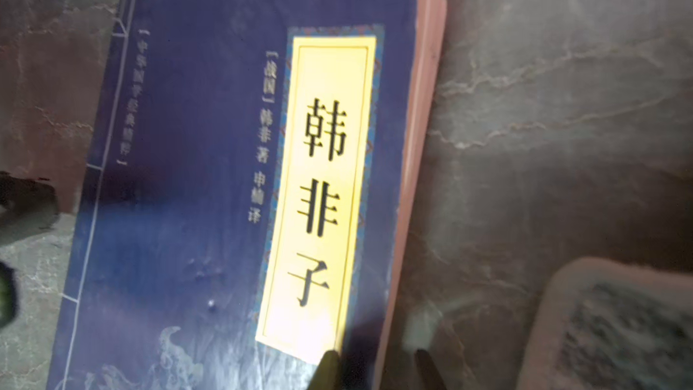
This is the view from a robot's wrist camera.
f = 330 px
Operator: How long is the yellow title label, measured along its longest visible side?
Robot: 91 millimeters
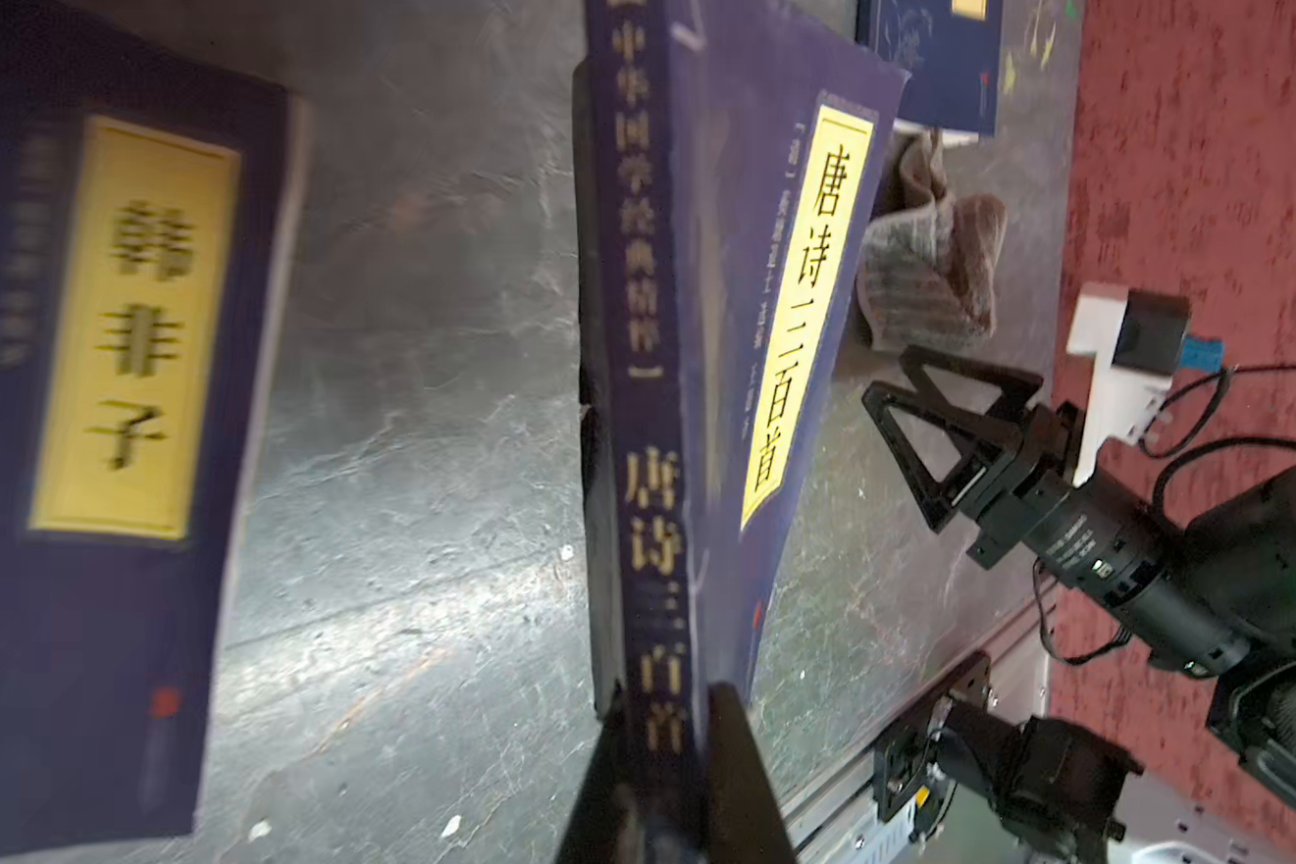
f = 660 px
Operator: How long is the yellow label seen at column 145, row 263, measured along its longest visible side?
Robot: 92 millimeters
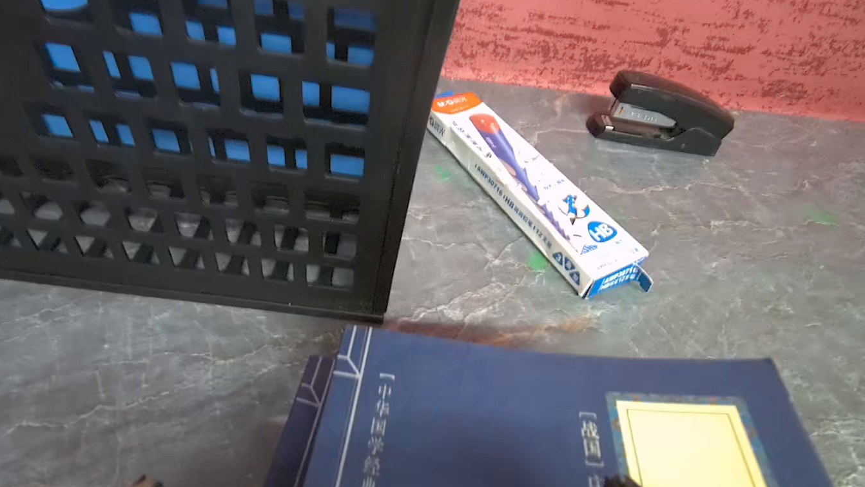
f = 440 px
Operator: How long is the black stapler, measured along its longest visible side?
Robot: 96 millimeters
